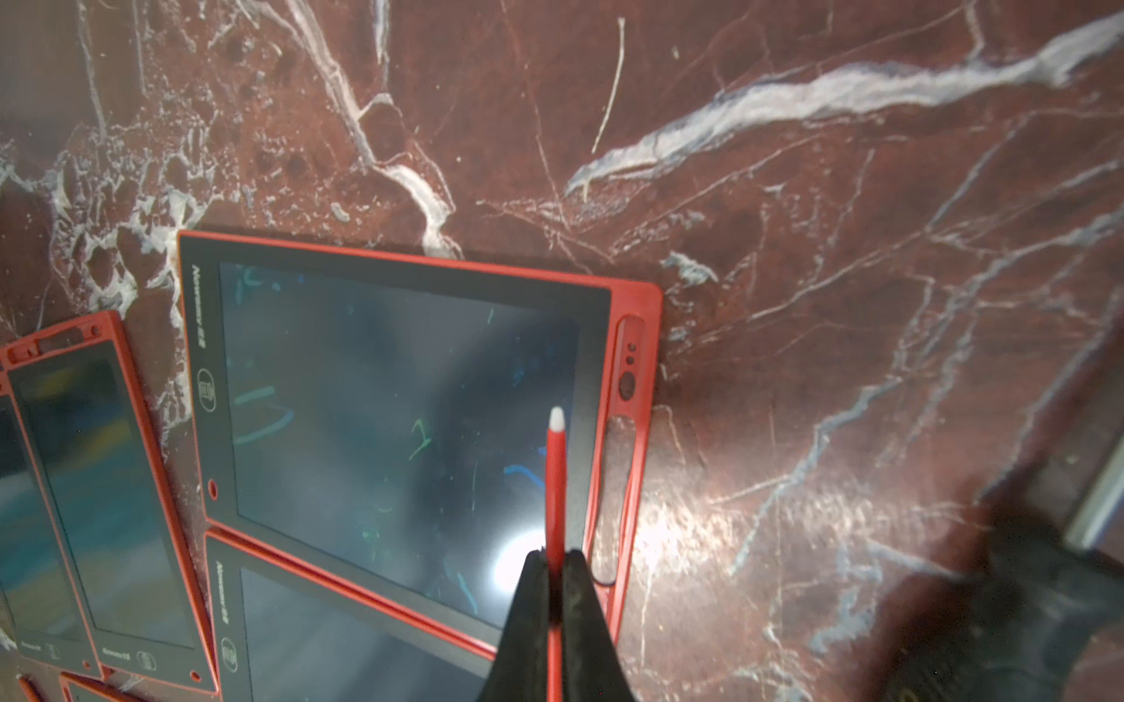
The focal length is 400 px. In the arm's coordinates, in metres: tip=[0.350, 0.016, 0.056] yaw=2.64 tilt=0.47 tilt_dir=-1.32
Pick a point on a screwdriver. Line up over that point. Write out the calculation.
Screwdriver: pixel (1020, 593)
Going straight down, the gripper lands at: (595, 489)
Gap right in the picture ≈ 0.102 m
Gap up in the picture ≈ 0.000 m
Picture right, in the arm's axes = (cos(yaw), sin(yaw)) = (cos(2.64), sin(2.64)) = (-0.877, 0.481)
Picture up, in the arm's axes = (-sin(yaw), cos(yaw)) = (-0.481, -0.877)
Move = gap right × picture right + gap up × picture up = 0.102 × (-0.877, 0.481) + 0.000 × (-0.481, -0.877) = (-0.089, 0.049) m
Target = tip + move = (0.350, 0.016) + (-0.089, 0.049) = (0.261, 0.065) m
Length of the move = √((-0.089)² + 0.049²) = 0.102 m
Already lined up (within 0.02 m)? 0.102 ≥ 0.02, so no
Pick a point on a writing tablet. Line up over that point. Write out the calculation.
Writing tablet: pixel (306, 639)
Going straight down, the gripper lands at: (595, 489)
Gap right in the picture ≈ -0.150 m
Gap up in the picture ≈ -0.104 m
Picture right, in the arm's axes = (cos(yaw), sin(yaw)) = (cos(2.64), sin(2.64)) = (-0.877, 0.481)
Picture up, in the arm's axes = (-sin(yaw), cos(yaw)) = (-0.481, -0.877)
Move = gap right × picture right + gap up × picture up = -0.150 × (-0.877, 0.481) + (-0.104) × (-0.481, -0.877) = (0.182, 0.019) m
Target = tip + move = (0.350, 0.016) + (0.182, 0.019) = (0.532, 0.035) m
Length of the move = √(0.182² + 0.019²) = 0.183 m
Already lined up (within 0.02 m)? 0.183 ≥ 0.02, so no
